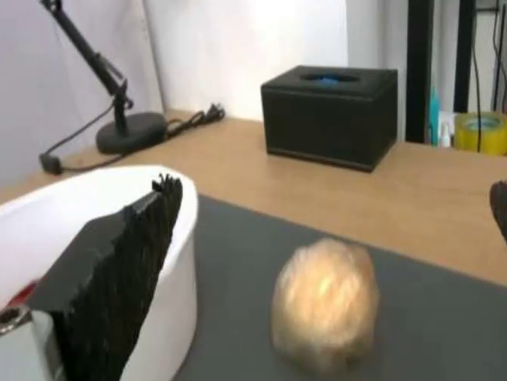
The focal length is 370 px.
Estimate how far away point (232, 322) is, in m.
0.355
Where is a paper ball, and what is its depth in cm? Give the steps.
Position in the image: (324, 305)
Endpoints: (272, 296), (377, 315)
Apparent size = sqrt((377 - 272)**2 + (315 - 296)**2) = 107 px
Actual size ~ 8.6 cm
Distance = focal length * actual size / apparent size = 370 * 8.6 / 107 = 29.7 cm
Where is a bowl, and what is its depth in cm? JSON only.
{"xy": [10, 251], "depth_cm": 35.1}
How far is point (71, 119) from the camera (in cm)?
108.9
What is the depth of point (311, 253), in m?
0.301
